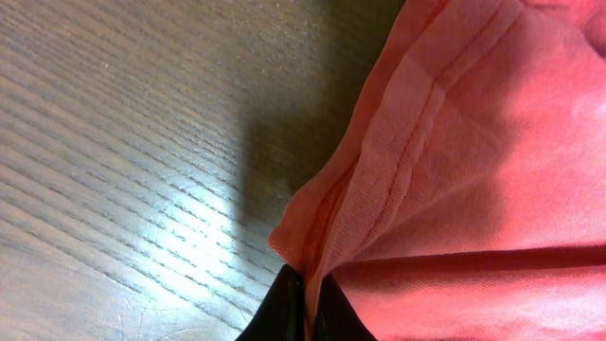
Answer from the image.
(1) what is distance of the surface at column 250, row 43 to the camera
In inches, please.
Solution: Approximately 4.8 in.
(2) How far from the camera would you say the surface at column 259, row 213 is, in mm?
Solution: Close to 132 mm.
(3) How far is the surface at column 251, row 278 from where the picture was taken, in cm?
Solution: Its depth is about 13.6 cm.
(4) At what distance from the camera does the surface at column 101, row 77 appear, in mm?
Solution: 119 mm, roughly.
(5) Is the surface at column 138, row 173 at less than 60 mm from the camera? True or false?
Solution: false
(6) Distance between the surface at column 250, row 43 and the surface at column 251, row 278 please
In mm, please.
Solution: It comes to 100 mm.
